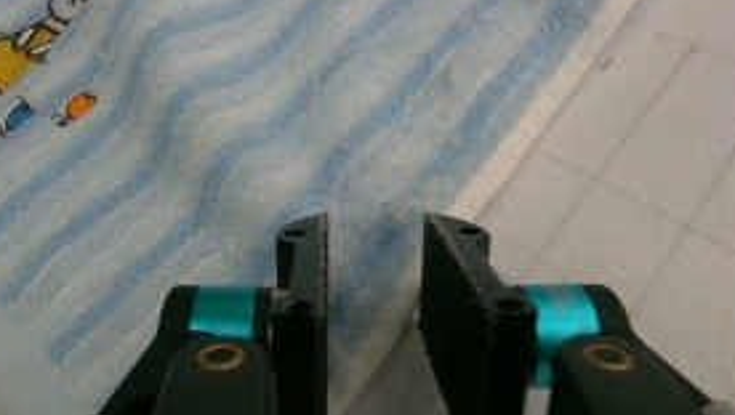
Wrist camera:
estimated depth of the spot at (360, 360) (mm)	105
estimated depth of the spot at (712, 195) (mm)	123
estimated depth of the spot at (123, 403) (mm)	66
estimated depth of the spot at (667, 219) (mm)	121
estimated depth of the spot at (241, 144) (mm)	135
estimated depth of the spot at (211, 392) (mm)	59
